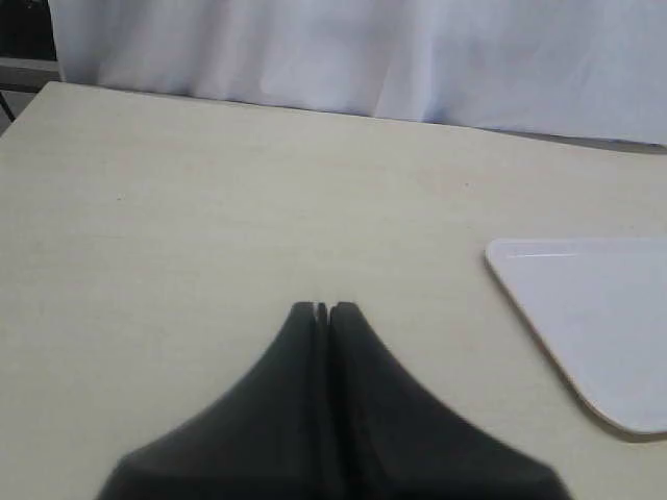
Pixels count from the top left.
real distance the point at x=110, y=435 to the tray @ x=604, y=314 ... 37.9 cm
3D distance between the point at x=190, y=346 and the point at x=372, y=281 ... 15.3 cm
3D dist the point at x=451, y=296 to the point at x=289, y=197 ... 18.3 cm
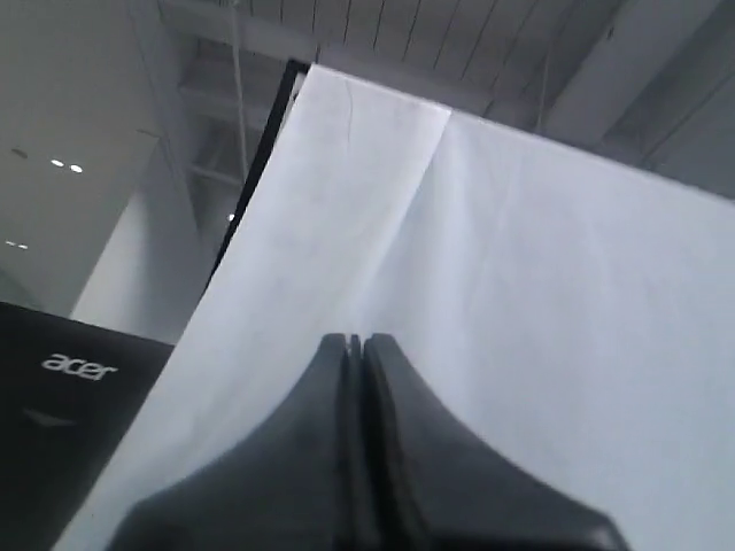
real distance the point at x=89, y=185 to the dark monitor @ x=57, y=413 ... 380.1 cm
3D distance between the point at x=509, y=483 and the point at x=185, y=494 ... 3.5 cm
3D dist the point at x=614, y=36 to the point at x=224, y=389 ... 283.4 cm
